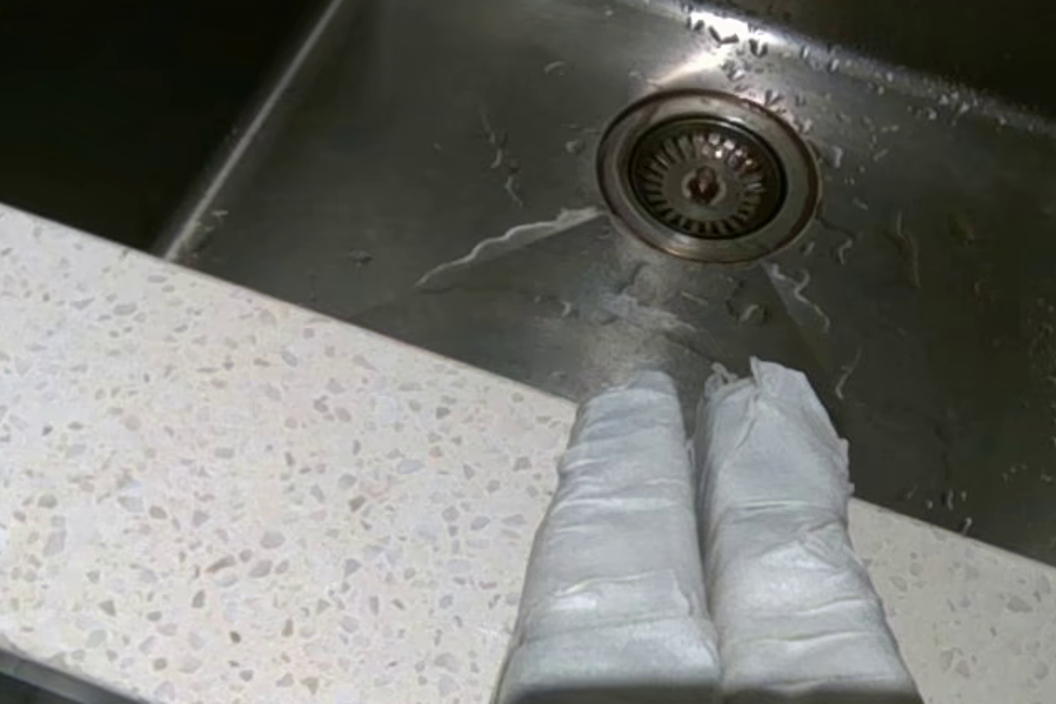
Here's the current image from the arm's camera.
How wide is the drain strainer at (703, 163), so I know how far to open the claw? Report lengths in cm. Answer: The real width of the drain strainer at (703, 163) is roughly 11.7 centimetres.
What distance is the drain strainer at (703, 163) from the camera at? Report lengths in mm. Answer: Relative to the camera, the drain strainer at (703, 163) sits at a depth of 579 millimetres.
